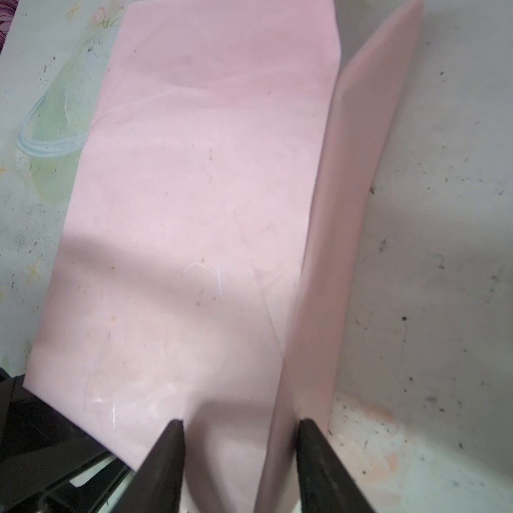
How far are the tips of the gripper jaws from the pale pink creased paper sheet near (193,294)? I need it in metres. Reply in plain English.
The distance separating the pale pink creased paper sheet near (193,294) from the fingertips is 0.047 metres.

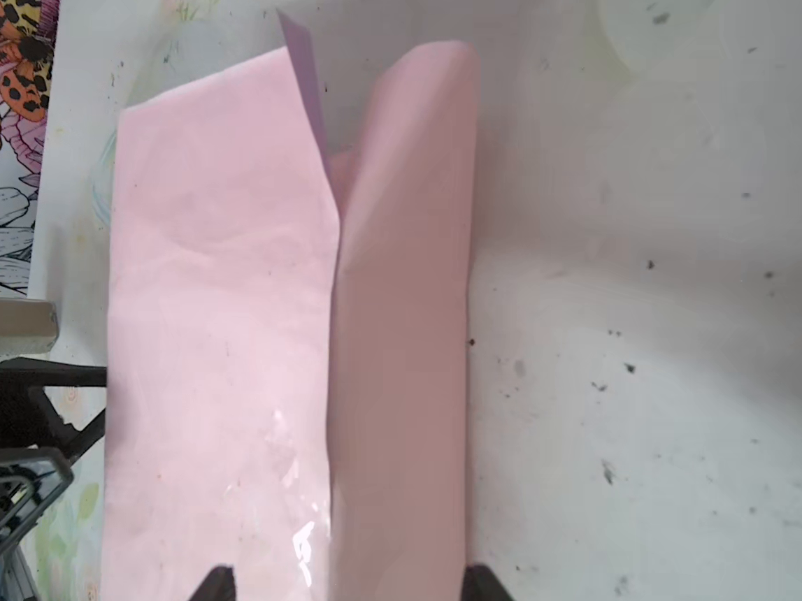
How far are the tips of the gripper jaws from the paper near (223,242)? I need it in metres. Reply in plain English.
The distance separating the paper near (223,242) from the fingertips is 0.097 metres.

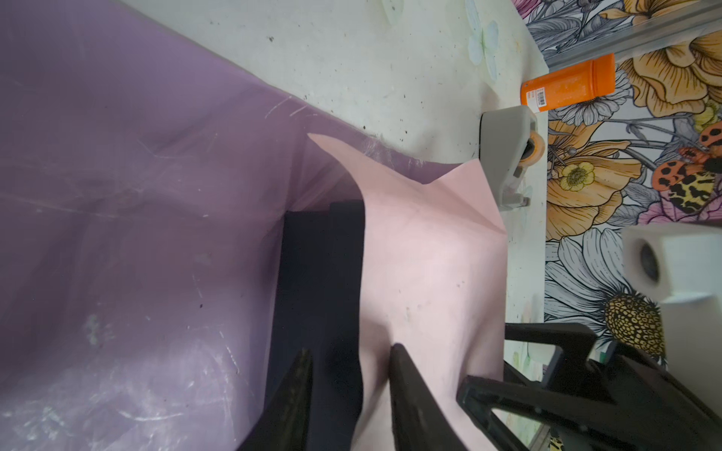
How far are the tips of the gripper jaws from the paper near (434,235)? I need it in metres. Reply in plain English.
The distance separating the paper near (434,235) from the fingertips is 0.061 metres.

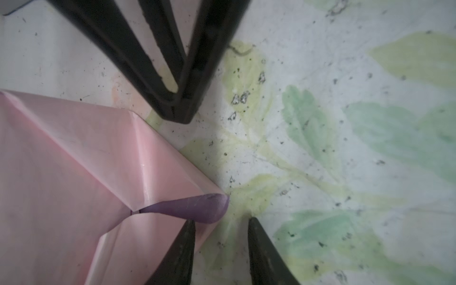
How far are the tips of the gripper jaws from the pale pink creased paper sheet near (87,165)? I need it in metres. Reply in plain English.
The distance separating the pale pink creased paper sheet near (87,165) from the fingertips is 0.084 metres.

